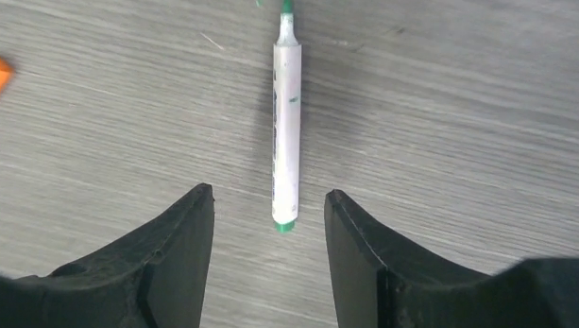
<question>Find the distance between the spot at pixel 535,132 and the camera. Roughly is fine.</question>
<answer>about 19 cm</answer>
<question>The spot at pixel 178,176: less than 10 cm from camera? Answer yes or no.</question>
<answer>no</answer>
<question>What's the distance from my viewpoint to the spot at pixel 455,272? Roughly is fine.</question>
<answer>about 8 cm</answer>
